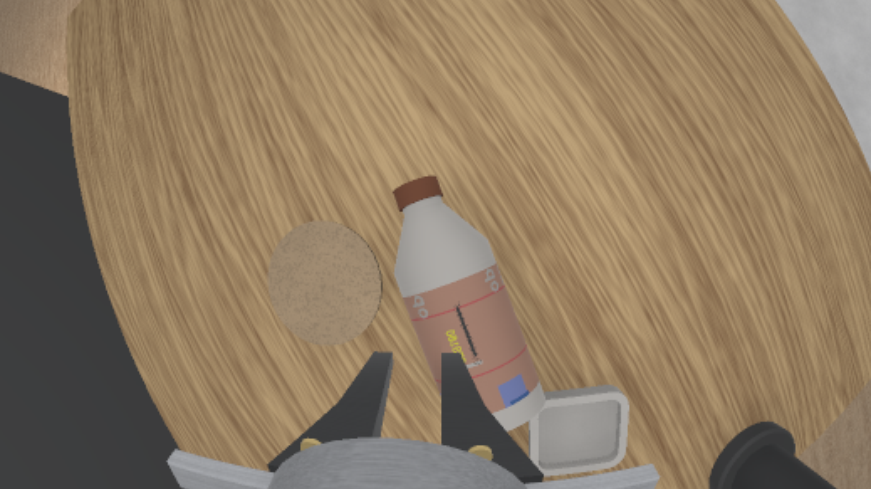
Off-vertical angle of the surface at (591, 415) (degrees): 90
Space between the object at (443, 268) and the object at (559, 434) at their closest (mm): 9
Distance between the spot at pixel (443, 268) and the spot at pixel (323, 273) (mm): 115
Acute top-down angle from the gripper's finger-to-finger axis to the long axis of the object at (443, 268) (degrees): 70
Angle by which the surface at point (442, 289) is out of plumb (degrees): 87
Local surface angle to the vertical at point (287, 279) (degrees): 90
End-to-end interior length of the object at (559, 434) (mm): 62
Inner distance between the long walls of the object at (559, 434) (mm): 54
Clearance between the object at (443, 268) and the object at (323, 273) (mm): 26
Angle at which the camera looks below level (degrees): 82
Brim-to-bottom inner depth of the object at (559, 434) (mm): 10
